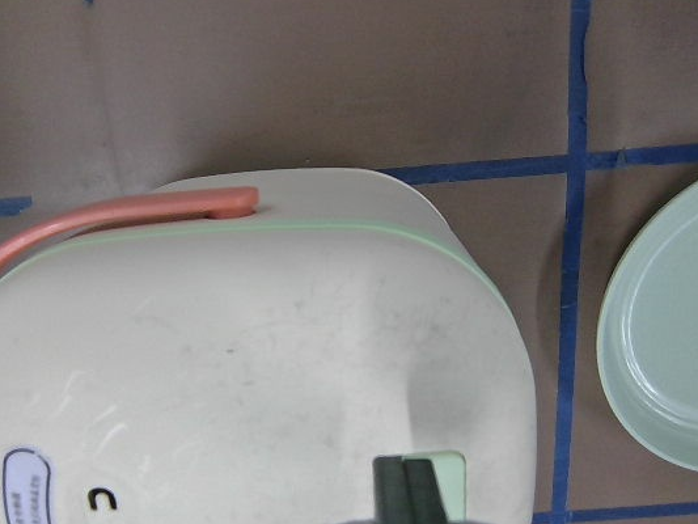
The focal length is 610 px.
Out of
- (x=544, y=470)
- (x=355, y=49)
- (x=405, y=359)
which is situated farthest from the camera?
(x=544, y=470)

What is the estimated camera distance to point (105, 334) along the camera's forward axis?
168mm

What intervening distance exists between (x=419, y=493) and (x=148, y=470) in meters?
0.085

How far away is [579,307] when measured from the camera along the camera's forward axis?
356 mm

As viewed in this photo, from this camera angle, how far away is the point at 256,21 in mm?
310

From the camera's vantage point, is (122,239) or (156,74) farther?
(156,74)

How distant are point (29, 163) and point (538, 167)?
279mm

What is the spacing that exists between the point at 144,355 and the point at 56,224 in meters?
0.059

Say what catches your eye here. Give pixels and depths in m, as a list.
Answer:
- button (449, 463): 0.175 m

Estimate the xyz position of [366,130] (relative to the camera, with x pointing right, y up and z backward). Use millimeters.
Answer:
(9, 71, -326)

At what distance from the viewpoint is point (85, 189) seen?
33.9cm

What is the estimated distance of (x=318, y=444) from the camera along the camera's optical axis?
0.572 ft

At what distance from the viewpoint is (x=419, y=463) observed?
0.494ft

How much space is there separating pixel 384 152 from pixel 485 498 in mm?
199

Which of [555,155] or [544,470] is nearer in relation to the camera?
[555,155]

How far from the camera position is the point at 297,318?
0.548 ft

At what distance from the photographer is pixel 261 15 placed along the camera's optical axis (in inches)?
12.18

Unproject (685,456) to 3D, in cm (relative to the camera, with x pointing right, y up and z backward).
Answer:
(20.7, -11.9, -36.4)
